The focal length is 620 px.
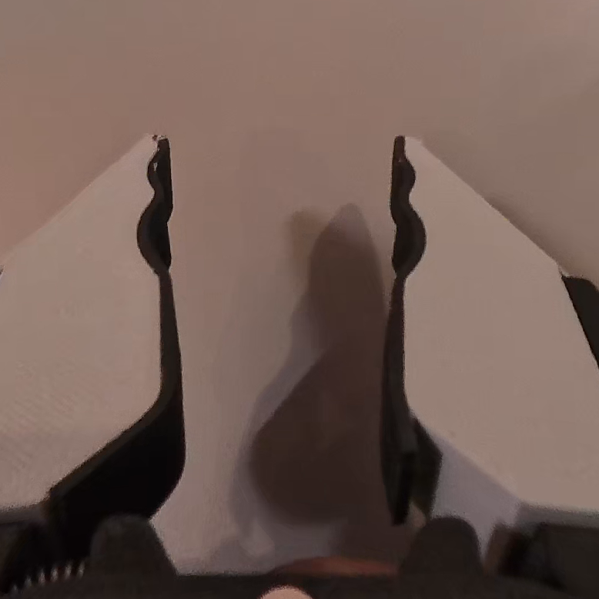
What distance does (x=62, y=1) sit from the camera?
0.220 m

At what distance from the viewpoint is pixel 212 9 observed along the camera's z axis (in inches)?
8.29

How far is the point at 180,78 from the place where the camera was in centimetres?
20.2

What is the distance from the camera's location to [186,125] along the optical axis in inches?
7.71

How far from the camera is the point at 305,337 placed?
0.170 m

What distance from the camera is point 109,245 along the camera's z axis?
0.097 meters
